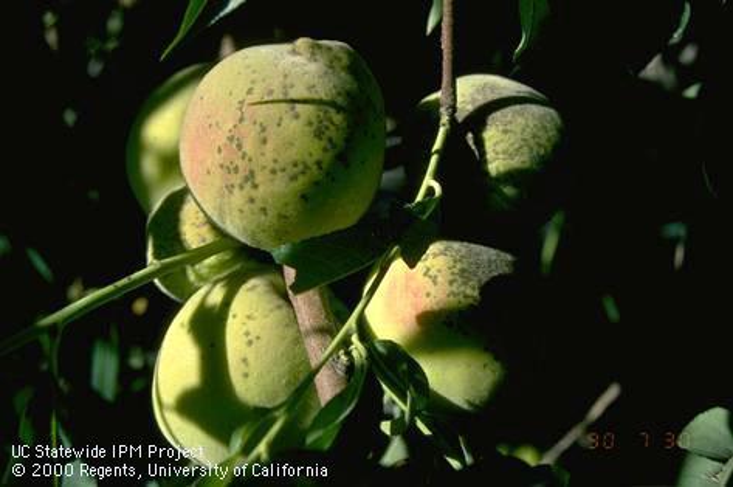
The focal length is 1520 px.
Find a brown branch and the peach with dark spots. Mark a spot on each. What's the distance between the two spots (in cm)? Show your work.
Brown branch: pixel (316, 334), depth ~ 49.1 cm
Peach with dark spots: pixel (285, 141), depth ~ 46.2 cm
Gap across the image ~ 6.1 cm
Depth gap = 49.1 - 46.2 = 2.9 cm
Total distance = sqrt(gap across the image**2 + depth gap**2) = sqrt(6.1**2 + 2.9**2) = 6.8 cm
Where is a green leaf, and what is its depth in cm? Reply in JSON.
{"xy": [346, 247], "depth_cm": 44.4}
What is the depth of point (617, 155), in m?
0.591
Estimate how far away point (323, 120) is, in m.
0.463
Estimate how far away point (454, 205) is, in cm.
51.3
